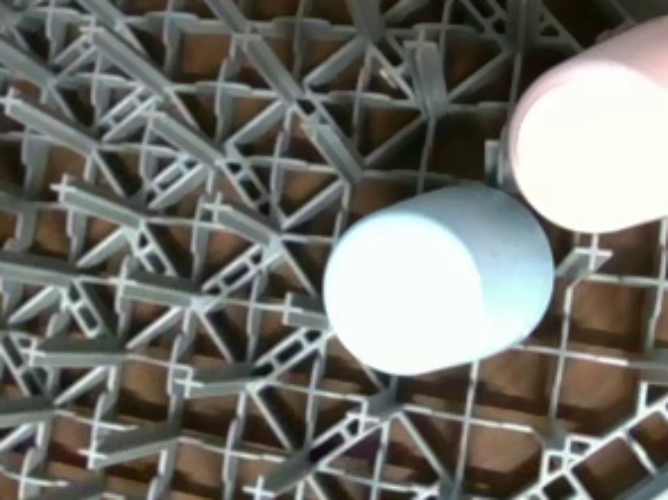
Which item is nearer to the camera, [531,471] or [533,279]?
[533,279]

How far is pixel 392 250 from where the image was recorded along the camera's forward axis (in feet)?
0.82

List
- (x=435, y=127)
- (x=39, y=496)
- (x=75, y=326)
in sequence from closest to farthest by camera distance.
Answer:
1. (x=39, y=496)
2. (x=435, y=127)
3. (x=75, y=326)

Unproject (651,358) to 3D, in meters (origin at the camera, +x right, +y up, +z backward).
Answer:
(0.142, -0.049, -0.335)

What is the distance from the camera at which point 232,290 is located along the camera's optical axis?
1.244 ft

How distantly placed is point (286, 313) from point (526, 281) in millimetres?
134

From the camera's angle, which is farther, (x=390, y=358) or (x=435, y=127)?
(x=435, y=127)

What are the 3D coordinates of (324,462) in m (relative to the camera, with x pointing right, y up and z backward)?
(-0.005, -0.105, -0.358)

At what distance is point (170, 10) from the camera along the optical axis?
40.3cm

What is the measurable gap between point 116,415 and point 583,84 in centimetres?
29.1

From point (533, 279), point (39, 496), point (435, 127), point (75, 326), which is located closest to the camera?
point (533, 279)

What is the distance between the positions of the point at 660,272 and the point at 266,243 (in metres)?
0.19

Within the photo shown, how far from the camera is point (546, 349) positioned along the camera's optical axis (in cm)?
34.8

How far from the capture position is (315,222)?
1.268ft

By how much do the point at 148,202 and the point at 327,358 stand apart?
0.13 metres

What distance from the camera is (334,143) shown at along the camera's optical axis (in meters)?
0.35

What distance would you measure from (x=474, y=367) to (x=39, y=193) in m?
0.27

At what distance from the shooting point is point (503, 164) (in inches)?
11.68

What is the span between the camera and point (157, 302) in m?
0.36

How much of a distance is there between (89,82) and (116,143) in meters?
0.04

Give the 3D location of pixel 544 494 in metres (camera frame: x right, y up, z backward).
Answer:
(0.097, -0.113, -0.339)

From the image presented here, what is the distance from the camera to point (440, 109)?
36.7 cm
